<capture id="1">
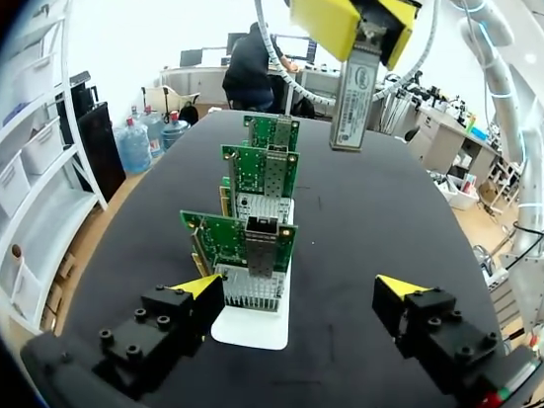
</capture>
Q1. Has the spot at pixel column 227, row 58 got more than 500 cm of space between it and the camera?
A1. No.

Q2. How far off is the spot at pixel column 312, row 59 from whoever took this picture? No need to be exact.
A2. 214 cm.

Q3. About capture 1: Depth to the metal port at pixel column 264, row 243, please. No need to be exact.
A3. 10 cm.

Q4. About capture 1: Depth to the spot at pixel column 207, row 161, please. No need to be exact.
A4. 42 cm.

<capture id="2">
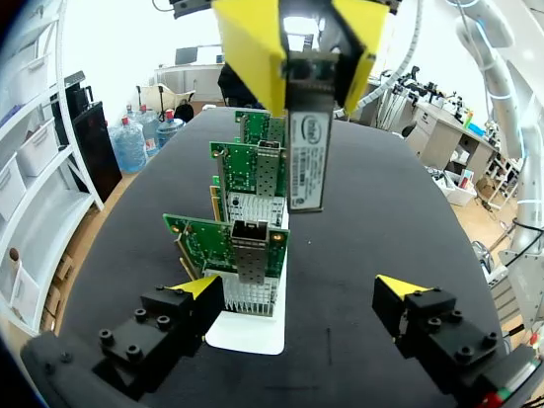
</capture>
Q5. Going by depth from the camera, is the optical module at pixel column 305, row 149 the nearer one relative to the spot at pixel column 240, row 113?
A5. Yes.

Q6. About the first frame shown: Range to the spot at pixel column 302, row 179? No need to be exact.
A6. 39 cm.

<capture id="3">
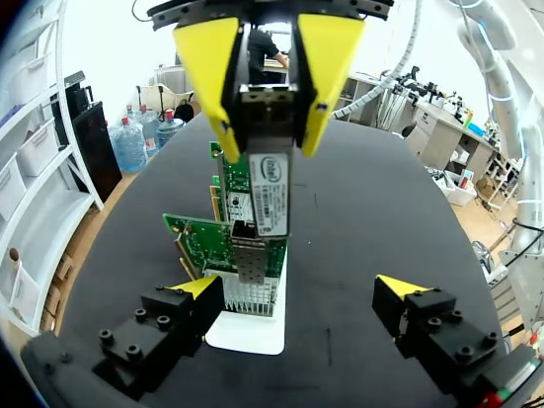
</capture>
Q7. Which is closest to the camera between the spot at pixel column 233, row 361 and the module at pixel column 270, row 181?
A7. The module at pixel column 270, row 181.

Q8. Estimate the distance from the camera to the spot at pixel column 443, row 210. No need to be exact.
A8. 34 cm.

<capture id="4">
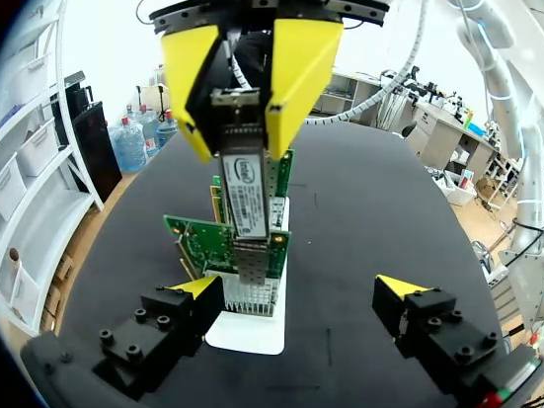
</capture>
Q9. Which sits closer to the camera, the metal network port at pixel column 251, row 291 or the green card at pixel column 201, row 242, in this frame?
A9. The green card.

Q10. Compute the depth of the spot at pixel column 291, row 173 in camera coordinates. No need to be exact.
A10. 39 cm.

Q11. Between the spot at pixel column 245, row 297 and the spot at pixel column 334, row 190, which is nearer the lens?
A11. The spot at pixel column 245, row 297.

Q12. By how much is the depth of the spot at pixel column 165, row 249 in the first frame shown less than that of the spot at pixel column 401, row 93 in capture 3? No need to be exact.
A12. 149 cm.

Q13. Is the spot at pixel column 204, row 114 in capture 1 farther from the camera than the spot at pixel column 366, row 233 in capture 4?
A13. Yes.

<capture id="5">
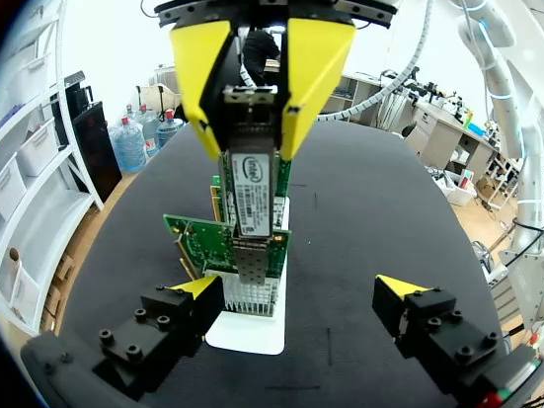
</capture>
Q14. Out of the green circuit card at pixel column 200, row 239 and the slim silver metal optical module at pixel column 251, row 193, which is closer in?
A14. The slim silver metal optical module.

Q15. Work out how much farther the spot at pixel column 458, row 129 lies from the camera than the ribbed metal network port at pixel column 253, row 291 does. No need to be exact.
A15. 112 cm.

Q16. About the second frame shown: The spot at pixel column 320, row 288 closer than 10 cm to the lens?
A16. No.

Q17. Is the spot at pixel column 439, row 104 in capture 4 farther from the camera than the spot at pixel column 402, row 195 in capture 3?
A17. Yes.

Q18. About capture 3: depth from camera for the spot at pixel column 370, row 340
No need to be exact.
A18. 18 cm.

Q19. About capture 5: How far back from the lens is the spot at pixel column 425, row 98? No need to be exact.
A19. 146 cm.

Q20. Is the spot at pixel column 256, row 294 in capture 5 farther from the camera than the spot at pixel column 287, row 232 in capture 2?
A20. Yes.

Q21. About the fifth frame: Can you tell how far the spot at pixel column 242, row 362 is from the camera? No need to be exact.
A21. 16 cm.

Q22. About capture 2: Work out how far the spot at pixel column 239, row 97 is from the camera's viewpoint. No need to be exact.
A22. 156 cm.

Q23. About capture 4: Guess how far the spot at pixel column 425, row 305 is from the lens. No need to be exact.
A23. 6 cm.

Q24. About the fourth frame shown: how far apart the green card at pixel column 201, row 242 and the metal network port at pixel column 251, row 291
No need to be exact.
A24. 6 cm.

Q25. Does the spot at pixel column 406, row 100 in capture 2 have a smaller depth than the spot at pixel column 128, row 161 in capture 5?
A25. No.

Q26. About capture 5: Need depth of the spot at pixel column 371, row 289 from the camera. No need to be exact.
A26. 22 cm.

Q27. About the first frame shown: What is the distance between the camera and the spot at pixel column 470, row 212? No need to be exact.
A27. 150 cm.

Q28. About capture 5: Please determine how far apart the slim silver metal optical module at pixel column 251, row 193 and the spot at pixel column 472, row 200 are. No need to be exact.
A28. 291 cm.

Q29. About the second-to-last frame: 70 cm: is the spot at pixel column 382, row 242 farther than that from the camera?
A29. No.

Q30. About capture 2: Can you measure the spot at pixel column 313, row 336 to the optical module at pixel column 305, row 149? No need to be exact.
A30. 20 cm.

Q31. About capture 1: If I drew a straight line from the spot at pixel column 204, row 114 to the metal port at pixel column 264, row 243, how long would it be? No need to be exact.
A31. 295 cm.

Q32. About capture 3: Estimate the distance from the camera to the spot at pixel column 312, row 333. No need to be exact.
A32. 19 cm.

